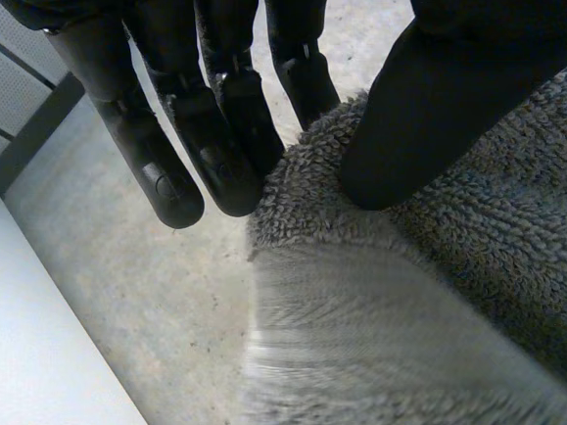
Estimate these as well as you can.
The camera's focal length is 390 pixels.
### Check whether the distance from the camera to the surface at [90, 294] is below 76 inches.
yep

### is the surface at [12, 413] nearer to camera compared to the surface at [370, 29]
yep

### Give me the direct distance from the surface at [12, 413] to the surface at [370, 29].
roughly 35.6 inches

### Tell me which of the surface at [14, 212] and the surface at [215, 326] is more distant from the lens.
the surface at [14, 212]

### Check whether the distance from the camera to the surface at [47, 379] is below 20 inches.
nope

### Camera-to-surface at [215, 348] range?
roughly 25.6 inches

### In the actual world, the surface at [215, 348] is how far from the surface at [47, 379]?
roughly 10.8 inches

